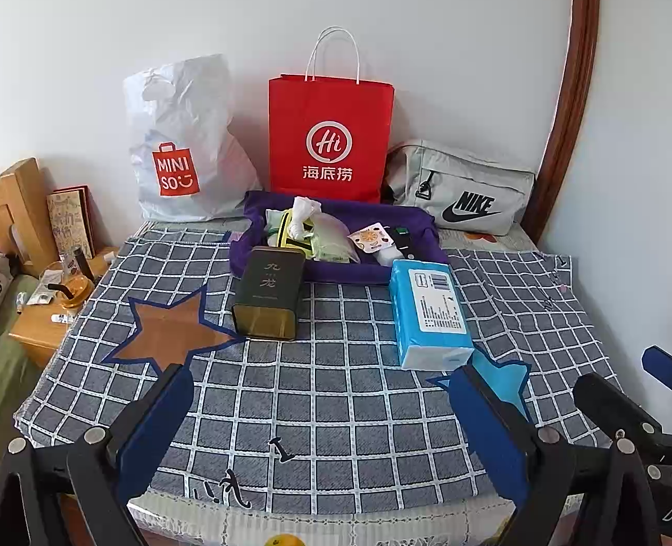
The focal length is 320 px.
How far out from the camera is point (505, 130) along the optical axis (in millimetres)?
671

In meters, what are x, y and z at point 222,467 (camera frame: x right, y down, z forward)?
(-0.114, 0.199, 0.267)

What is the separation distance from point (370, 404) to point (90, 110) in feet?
2.897

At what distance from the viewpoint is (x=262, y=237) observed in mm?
545

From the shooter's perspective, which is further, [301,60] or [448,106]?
[448,106]

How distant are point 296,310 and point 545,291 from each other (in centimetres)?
49.7

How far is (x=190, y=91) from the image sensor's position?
0.408 m

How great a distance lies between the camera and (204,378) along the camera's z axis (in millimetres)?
342

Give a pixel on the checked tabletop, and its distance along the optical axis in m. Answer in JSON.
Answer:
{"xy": [353, 416], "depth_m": 0.331}

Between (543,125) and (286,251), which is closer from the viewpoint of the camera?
(286,251)

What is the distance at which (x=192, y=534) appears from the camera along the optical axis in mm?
207

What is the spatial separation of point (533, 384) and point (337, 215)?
0.475 meters

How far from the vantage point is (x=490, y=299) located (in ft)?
1.626

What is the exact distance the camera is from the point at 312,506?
0.247 metres

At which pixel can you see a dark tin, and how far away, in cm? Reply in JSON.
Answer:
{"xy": [270, 299], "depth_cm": 37.5}

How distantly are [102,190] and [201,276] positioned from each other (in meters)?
0.532

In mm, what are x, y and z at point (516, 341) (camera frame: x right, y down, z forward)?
(275, 102, 423)

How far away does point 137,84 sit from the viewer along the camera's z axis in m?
0.399

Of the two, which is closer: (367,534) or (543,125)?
(367,534)
